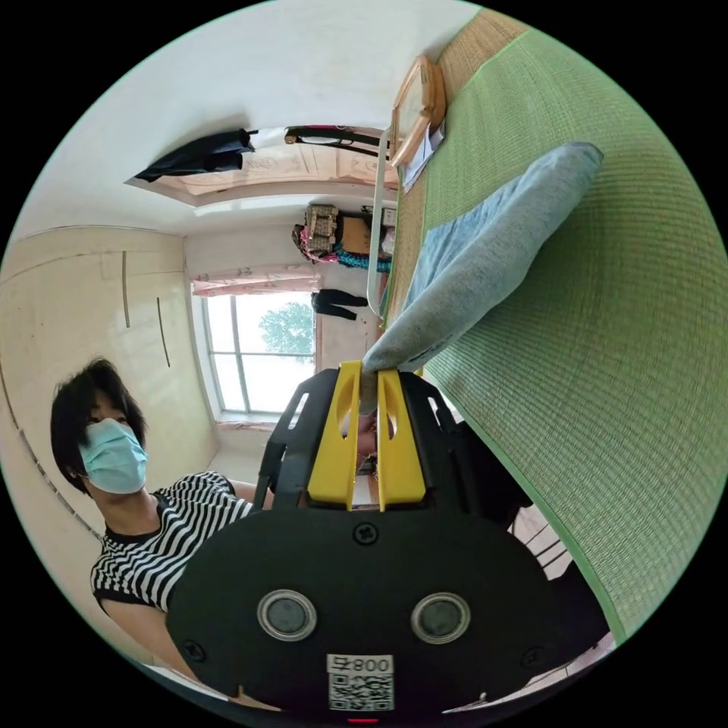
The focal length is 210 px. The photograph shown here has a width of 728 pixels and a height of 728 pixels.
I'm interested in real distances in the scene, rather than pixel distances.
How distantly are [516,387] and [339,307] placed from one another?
325.0 cm

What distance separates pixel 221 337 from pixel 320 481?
4491 mm

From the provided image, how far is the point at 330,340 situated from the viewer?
11.728ft

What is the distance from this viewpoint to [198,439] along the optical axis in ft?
10.92

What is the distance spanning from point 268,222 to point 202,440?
13.741 ft

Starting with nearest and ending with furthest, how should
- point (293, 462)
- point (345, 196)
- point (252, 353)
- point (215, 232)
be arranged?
point (293, 462) < point (345, 196) < point (215, 232) < point (252, 353)

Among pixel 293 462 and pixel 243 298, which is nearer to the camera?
pixel 293 462

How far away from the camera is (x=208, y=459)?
11.651 ft

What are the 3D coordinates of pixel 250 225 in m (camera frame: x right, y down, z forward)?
(-1.804, -2.184, 2.521)

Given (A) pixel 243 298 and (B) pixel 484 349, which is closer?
(B) pixel 484 349

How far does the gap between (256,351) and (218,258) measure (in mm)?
1813

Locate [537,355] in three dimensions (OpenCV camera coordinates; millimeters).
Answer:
(215, -18, 224)

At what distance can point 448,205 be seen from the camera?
424mm

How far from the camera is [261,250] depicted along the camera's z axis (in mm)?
2763

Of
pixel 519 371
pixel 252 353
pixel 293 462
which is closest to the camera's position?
pixel 293 462

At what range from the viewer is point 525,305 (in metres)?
0.23

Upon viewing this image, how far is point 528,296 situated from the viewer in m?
0.23

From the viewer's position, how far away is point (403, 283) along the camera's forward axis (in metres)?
0.75

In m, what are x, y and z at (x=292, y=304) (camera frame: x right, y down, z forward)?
(-1.290, -1.087, 3.361)

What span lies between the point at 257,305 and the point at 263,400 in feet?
6.35

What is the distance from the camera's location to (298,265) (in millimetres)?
2913

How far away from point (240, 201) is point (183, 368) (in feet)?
9.89

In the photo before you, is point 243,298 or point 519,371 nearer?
point 519,371
